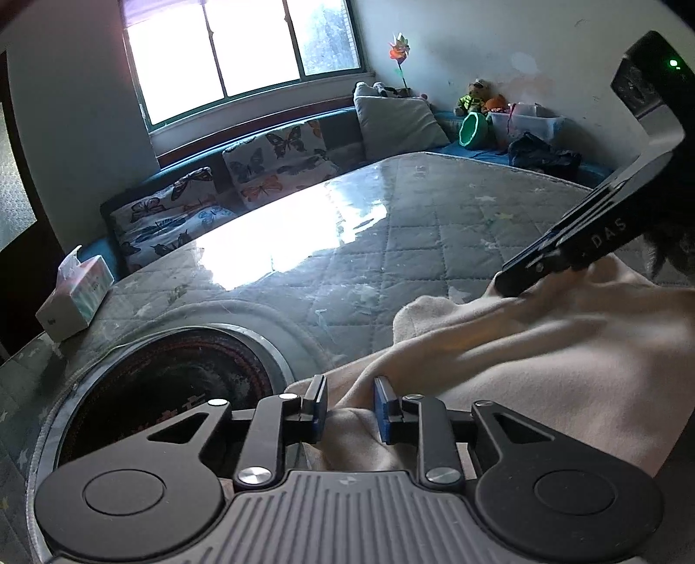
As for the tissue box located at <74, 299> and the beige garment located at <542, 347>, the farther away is the tissue box.
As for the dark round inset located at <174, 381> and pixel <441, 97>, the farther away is pixel <441, 97>.
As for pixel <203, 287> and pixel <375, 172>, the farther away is pixel <375, 172>.
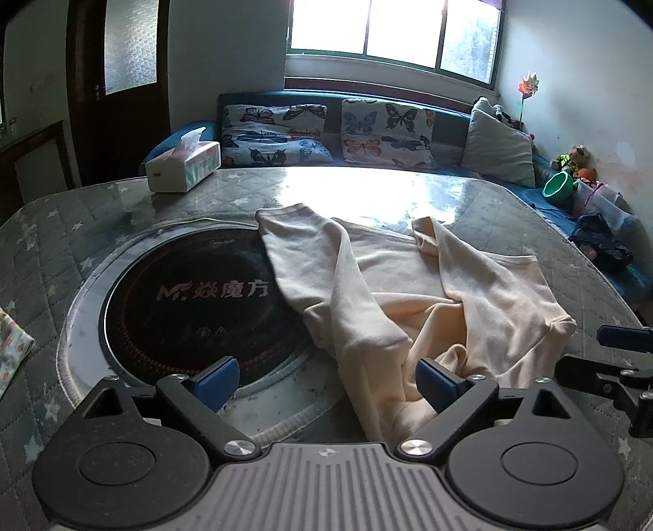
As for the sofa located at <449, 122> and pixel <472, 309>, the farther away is the sofa located at <449, 122>.
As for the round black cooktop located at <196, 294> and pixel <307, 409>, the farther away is the round black cooktop located at <196, 294>.
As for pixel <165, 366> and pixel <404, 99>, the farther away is pixel <404, 99>.
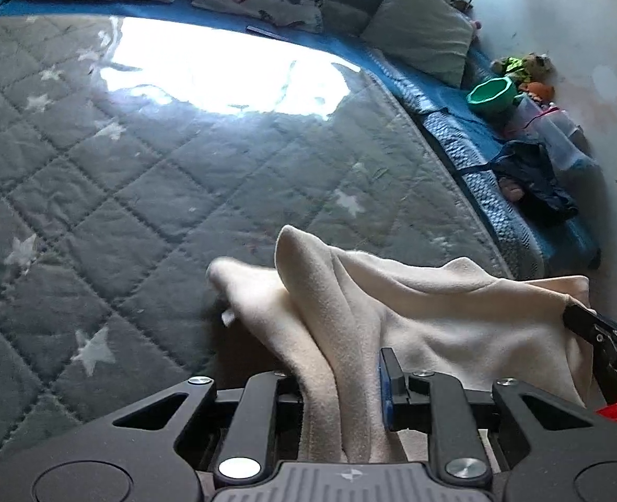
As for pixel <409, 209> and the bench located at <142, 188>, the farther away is pixel <409, 209>.
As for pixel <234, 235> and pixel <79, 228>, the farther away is pixel <234, 235>.
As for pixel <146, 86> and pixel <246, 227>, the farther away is pixel <146, 86>.
